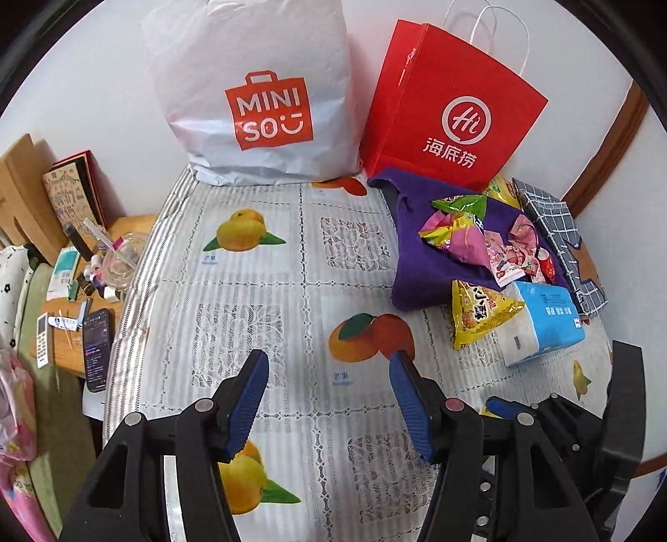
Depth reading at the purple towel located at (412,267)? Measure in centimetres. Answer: 23.4 centimetres
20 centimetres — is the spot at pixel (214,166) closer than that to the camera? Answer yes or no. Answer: No
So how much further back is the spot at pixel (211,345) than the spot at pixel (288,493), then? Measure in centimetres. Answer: 5.3 centimetres
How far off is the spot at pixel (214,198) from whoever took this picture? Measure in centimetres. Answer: 28.8 centimetres
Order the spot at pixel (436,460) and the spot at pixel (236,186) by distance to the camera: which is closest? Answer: The spot at pixel (436,460)
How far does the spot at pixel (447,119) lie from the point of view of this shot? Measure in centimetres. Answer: 27.8 centimetres
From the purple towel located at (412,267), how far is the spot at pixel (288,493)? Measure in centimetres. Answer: 22.1 centimetres
